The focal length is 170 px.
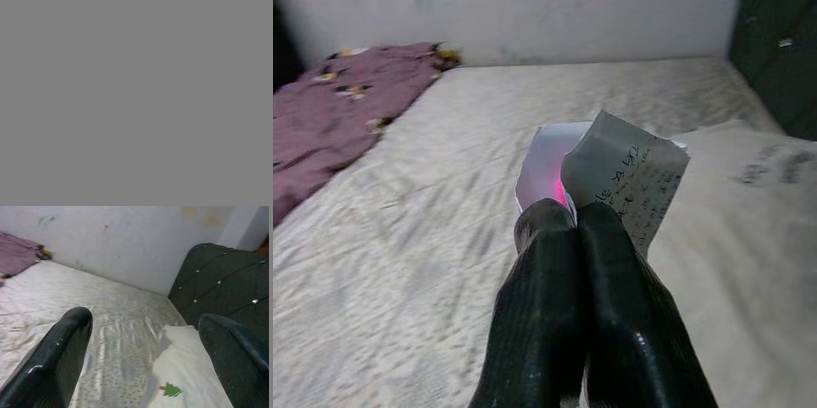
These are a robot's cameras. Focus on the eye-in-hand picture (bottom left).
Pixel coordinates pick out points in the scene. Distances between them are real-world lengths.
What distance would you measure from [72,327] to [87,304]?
86.7cm

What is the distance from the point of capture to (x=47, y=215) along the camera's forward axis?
1.203 meters

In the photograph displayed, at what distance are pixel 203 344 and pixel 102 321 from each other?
0.748 m

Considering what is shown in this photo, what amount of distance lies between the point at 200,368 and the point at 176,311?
0.816 m

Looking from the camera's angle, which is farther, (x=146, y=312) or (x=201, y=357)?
(x=146, y=312)

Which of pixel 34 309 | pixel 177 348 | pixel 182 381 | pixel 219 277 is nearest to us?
pixel 182 381

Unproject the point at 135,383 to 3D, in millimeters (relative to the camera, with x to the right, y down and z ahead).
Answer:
(-2, 251, 565)

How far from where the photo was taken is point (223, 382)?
8.1 cm

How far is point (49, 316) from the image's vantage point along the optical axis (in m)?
0.712

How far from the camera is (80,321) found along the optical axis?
83 millimetres

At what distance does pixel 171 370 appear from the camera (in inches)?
18.90

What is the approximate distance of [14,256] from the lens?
105.4 centimetres

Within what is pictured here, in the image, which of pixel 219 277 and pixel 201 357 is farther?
pixel 219 277

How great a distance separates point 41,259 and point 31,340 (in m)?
0.885

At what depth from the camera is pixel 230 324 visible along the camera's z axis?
79mm

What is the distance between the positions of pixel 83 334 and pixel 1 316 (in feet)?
2.299

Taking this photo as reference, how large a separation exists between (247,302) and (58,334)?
2.944ft

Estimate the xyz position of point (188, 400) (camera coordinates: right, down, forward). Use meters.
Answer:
(0.121, 0.216, 0.396)

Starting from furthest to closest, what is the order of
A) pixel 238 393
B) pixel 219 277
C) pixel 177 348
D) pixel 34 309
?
pixel 219 277 > pixel 34 309 > pixel 177 348 > pixel 238 393

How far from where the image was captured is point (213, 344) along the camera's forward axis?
0.294ft

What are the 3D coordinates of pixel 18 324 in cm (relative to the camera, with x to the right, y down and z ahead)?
(-42.0, 6.2, 61.1)

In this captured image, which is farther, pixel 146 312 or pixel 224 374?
pixel 146 312

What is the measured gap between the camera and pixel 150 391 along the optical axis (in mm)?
467
